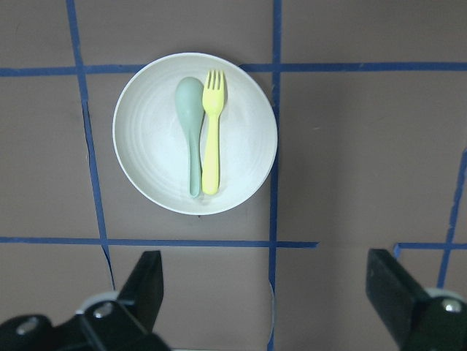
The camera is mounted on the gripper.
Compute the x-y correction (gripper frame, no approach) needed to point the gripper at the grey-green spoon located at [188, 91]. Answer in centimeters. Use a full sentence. The in-plane displacement from the gripper axis to the grey-green spoon located at [188, 91] amounts to 7.8 centimeters left and 8.3 centimeters up.
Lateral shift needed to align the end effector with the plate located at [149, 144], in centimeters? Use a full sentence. The left/right displacement of the plate located at [149, 144] relative to the tool tip is 13.3 centimeters left.
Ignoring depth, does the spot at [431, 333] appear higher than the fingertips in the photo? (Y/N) N.
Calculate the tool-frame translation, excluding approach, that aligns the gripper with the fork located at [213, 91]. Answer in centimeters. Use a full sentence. The sideways and vertical offset from the gripper's axis to the fork located at [213, 91] is 4.8 centimeters left and 8.3 centimeters up.
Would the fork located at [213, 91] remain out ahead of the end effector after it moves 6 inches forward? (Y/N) Y
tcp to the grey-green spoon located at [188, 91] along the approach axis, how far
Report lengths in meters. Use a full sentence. The grey-green spoon located at [188, 91] lies ahead of the gripper tips, along the gripper axis, by 0.266 meters.
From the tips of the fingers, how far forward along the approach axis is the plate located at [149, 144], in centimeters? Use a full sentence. Along the gripper's pointing direction, the plate located at [149, 144] lies ahead of the fingertips by 28.5 centimeters.
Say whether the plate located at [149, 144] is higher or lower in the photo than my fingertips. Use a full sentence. In the photo, the plate located at [149, 144] appears higher than the fingertips.
